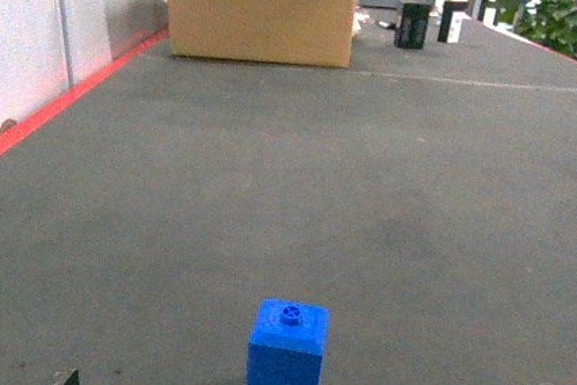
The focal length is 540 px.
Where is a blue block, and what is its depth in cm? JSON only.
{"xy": [287, 336], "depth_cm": 32.8}
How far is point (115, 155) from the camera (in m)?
0.785
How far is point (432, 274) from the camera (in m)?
0.535
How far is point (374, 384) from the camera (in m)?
0.397
